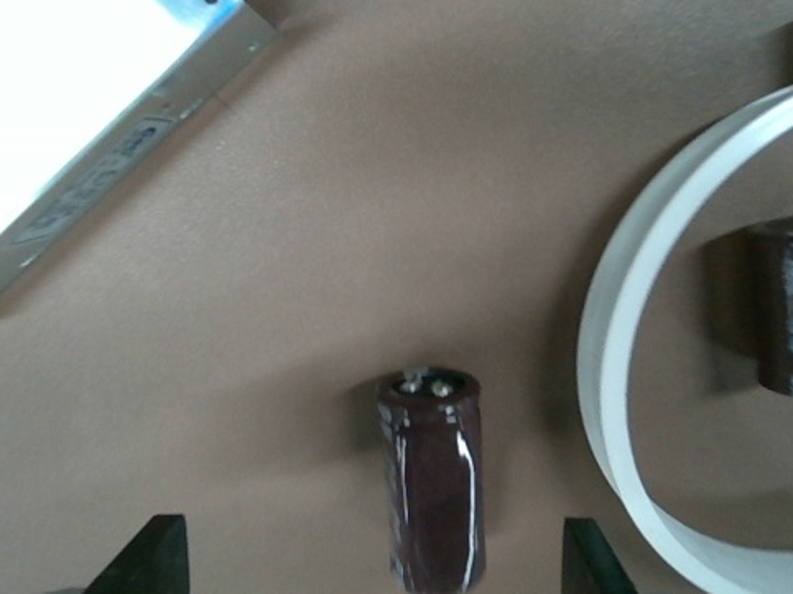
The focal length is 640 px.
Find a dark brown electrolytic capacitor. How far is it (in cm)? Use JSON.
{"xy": [431, 481], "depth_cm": 17.6}
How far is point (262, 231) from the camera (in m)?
0.183
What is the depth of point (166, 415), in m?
0.197
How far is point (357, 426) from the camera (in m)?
0.200
